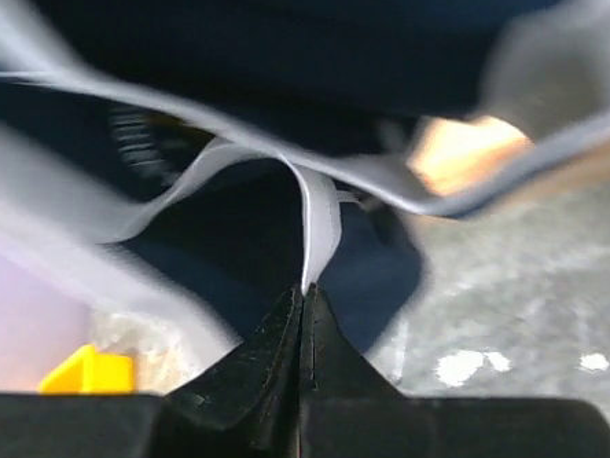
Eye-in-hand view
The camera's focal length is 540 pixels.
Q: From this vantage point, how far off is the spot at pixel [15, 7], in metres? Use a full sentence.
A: Along the camera's viewing axis, the spot at pixel [15, 7] is 0.088 metres out.
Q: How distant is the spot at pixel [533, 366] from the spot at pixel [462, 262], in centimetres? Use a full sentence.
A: A straight line from the spot at pixel [462, 262] to the spot at pixel [533, 366] would be 7.8 centimetres long.
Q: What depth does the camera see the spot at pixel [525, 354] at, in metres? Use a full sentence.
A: Measured from the camera, the spot at pixel [525, 354] is 0.295 metres away.
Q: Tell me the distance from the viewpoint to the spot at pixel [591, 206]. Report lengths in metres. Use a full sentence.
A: From the lens, the spot at pixel [591, 206] is about 0.280 metres away.
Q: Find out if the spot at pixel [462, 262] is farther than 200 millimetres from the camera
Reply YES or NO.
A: YES
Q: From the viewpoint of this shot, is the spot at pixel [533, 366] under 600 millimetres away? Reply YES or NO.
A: YES
